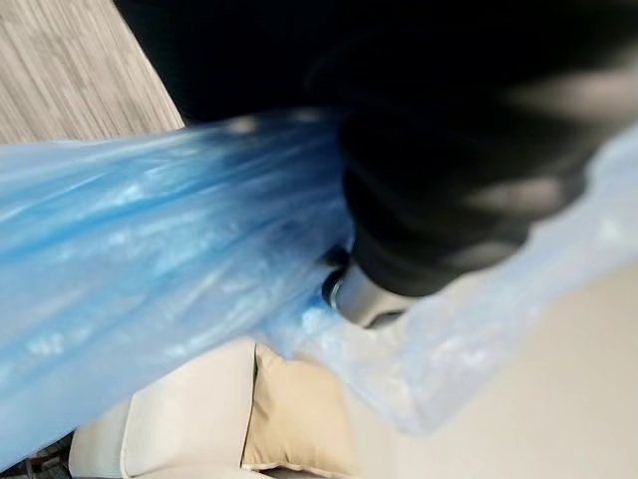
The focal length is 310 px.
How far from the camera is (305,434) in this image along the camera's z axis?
0.81 metres

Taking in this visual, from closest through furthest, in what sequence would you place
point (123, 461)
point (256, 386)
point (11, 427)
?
point (11, 427)
point (123, 461)
point (256, 386)

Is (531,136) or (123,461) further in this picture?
(123,461)

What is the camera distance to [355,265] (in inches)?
3.48

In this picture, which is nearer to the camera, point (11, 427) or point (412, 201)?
point (412, 201)

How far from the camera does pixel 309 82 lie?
6.1cm

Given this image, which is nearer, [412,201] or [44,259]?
[412,201]

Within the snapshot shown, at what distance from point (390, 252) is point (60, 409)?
0.11 metres

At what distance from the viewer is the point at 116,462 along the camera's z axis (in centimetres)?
53.3

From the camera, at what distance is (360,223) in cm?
7.4

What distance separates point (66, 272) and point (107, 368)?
34 millimetres

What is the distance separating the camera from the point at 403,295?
0.09m

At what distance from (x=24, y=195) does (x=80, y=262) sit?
0.90 inches

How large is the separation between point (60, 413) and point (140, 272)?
0.05 metres

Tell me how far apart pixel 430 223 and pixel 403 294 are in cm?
2.8

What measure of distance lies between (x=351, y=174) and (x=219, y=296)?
0.229 ft

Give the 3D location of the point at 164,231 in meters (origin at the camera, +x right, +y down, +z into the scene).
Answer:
(-0.052, -0.009, 0.100)

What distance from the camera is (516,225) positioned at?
6.1 centimetres

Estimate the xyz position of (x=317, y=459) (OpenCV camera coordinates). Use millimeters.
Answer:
(-21, 517, 801)

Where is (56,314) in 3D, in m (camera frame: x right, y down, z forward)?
(-0.079, 0.017, 0.091)

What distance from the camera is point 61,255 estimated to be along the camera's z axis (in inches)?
3.65

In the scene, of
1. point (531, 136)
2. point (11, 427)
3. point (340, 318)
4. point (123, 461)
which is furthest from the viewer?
point (123, 461)

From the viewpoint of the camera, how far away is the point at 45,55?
32.11 inches
